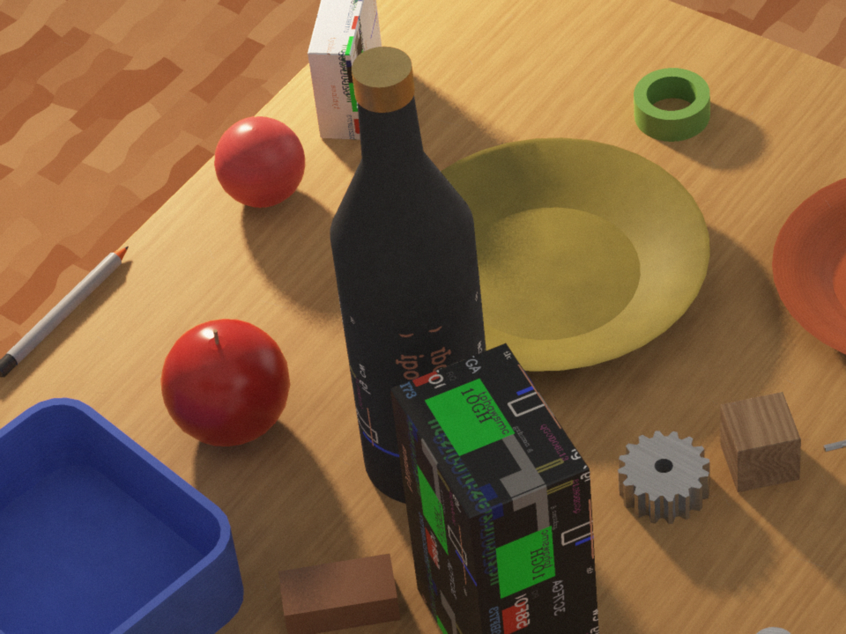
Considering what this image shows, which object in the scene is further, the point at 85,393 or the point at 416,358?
the point at 85,393

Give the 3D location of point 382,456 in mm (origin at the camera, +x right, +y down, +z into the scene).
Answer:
(-22, 78, 1534)

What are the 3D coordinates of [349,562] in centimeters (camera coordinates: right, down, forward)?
(-4.0, 13.4, 150.5)

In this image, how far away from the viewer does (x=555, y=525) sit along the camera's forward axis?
1363 millimetres

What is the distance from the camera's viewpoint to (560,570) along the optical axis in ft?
4.563

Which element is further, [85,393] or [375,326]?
[85,393]

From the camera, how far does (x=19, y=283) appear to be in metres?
2.793

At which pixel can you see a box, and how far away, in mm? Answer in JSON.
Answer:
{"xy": [335, 60], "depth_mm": 1711}

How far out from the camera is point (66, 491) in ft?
5.178

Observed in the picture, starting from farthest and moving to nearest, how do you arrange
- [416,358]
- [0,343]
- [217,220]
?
[0,343]
[217,220]
[416,358]

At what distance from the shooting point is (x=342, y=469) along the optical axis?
157.7 cm

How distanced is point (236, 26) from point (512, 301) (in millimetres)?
1442

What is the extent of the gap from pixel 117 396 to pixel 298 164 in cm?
18.9

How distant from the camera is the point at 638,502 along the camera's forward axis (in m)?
1.525

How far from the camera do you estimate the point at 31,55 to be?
9.936 feet

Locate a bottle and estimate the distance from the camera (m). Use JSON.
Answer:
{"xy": [399, 261], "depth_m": 1.412}

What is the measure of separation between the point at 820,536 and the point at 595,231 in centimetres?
26.6

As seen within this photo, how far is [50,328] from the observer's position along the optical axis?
5.453ft

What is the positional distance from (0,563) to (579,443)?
335 millimetres
